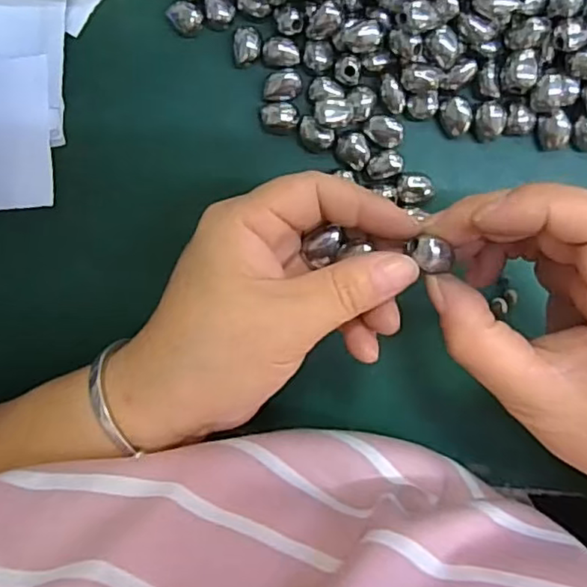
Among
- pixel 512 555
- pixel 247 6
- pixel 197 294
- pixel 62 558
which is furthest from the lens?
pixel 247 6

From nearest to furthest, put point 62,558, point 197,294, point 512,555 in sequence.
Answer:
point 62,558 → point 197,294 → point 512,555

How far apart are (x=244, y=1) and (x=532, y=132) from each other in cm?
15.5

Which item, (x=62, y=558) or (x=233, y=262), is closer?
(x=62, y=558)

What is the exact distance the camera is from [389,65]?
276 mm

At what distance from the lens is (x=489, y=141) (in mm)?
290

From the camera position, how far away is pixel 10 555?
18.9 centimetres

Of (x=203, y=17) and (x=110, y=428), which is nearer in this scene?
(x=110, y=428)

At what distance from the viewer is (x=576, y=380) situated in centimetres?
20.8

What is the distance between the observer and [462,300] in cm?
22.1

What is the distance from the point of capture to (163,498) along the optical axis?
20.6 centimetres

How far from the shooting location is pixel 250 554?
20.6 cm

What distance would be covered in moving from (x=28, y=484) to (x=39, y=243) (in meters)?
0.142

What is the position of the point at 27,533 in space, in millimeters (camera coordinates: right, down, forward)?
(-82, 71, 195)

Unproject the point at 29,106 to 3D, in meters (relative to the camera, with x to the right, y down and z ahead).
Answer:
(-0.131, -0.094, 0.277)

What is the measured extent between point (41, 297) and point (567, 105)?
282 mm

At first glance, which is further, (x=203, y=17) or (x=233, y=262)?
(x=203, y=17)

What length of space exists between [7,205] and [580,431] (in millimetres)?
266

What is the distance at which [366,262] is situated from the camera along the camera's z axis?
0.735 ft

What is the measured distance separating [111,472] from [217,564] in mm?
46

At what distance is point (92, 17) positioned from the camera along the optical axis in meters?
0.280

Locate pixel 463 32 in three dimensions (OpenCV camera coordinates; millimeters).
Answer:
(79, -122, 263)

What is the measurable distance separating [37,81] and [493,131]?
225 mm
